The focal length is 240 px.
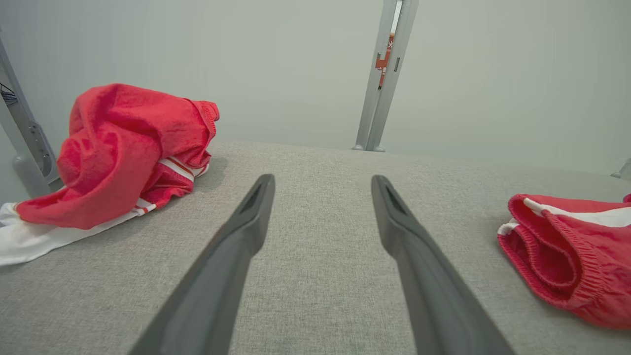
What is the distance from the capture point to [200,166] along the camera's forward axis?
27.6 centimetres

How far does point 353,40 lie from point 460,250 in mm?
541

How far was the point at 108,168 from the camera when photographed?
7.62 inches

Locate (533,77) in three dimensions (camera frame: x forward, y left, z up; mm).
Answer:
(645, -608, 256)

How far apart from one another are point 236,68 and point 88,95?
46.0 centimetres

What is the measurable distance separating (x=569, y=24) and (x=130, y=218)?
1.00 metres

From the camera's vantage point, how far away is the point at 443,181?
359 mm

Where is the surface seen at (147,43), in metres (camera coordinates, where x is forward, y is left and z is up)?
(0.579, 0.416, 0.312)

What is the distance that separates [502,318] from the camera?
187 mm

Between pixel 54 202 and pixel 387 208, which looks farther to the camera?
pixel 54 202

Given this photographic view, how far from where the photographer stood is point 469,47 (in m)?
0.61

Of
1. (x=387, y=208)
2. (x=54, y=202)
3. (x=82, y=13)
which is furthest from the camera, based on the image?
(x=82, y=13)

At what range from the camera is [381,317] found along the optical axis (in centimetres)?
18.1

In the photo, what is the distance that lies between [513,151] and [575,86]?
23.7 centimetres

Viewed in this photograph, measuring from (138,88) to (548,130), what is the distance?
40.95 inches

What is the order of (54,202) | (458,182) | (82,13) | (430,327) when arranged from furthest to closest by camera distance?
(82,13), (458,182), (54,202), (430,327)

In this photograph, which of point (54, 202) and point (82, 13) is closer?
point (54, 202)

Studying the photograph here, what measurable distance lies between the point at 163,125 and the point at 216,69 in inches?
17.90

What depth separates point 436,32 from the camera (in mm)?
589

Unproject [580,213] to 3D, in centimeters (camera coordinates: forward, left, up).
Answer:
(22.2, -25.9, -4.3)

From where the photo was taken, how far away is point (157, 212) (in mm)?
250

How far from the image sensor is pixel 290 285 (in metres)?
0.20

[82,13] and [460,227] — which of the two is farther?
[82,13]
